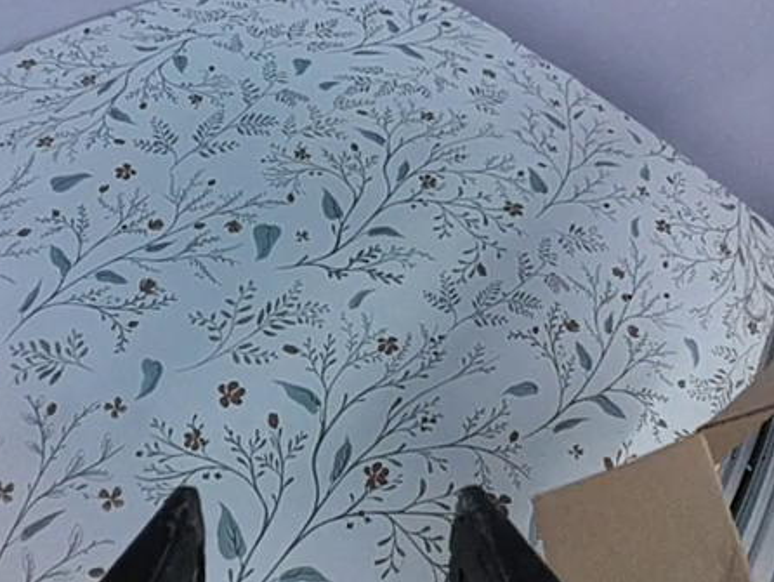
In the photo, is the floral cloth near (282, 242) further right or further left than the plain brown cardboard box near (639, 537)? left
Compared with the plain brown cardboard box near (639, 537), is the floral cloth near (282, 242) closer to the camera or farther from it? farther
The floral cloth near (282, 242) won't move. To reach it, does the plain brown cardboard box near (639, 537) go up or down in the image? up
